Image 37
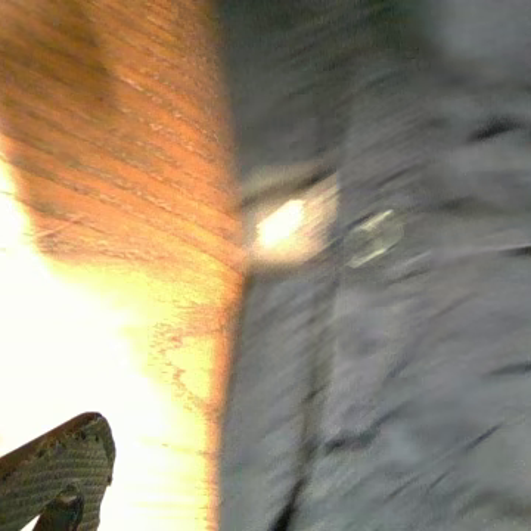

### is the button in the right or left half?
right

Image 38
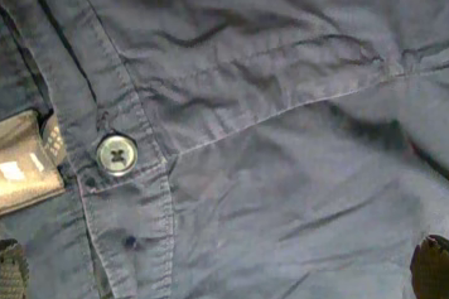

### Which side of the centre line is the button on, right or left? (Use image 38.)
left

